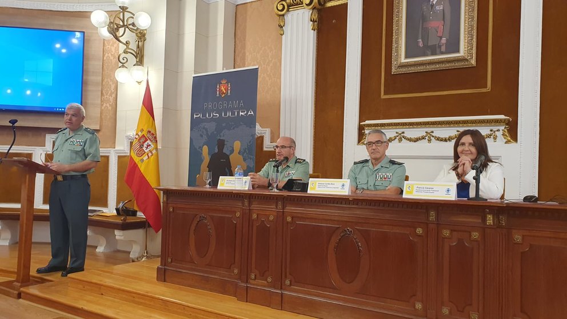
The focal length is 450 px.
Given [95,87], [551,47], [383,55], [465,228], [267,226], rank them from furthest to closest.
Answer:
[95,87] > [383,55] > [551,47] > [267,226] > [465,228]

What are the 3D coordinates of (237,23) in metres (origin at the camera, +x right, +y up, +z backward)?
(-0.53, 1.57, -5.20)

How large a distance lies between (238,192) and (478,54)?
2.40 meters

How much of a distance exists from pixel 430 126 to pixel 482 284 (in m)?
2.06

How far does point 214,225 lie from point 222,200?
0.18 meters

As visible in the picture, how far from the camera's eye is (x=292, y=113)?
15.4ft

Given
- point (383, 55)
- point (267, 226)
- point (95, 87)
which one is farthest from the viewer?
point (95, 87)

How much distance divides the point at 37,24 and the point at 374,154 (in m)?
4.56

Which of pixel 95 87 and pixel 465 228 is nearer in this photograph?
pixel 465 228

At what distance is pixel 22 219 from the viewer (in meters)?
3.46

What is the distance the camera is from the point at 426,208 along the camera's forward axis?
227cm

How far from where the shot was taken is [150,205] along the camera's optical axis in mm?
4426

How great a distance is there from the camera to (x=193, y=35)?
4988 mm

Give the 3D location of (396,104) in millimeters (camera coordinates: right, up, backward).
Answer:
(1045, 510, -4152)

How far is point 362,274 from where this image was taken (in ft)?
7.91

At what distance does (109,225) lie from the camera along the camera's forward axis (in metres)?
4.57

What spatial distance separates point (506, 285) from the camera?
206 cm

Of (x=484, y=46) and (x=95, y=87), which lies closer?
(x=484, y=46)

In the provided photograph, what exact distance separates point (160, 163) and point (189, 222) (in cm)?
187

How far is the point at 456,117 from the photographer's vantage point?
12.5ft

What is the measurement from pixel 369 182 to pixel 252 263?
105cm

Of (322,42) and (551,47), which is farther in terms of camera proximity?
(322,42)

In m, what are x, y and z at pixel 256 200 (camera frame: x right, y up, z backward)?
(-0.17, -0.26, -2.87)
